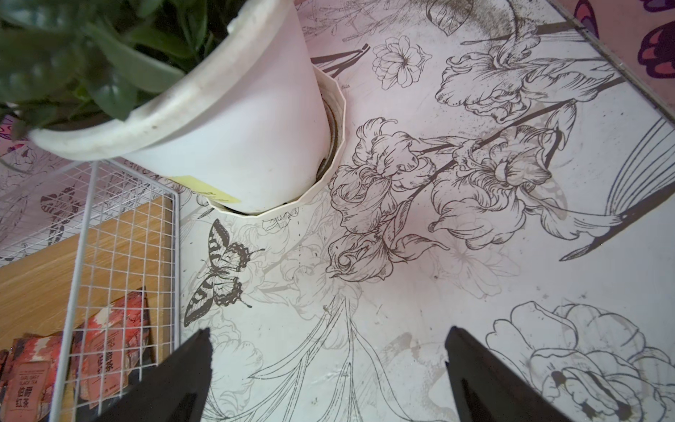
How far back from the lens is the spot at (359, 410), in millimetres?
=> about 168 mm
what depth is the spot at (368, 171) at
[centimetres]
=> about 22.0 cm
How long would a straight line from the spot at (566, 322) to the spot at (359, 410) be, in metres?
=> about 0.141 m
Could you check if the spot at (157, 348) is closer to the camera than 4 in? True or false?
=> false
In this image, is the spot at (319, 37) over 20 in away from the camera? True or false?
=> false
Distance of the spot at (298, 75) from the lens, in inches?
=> about 5.6 in
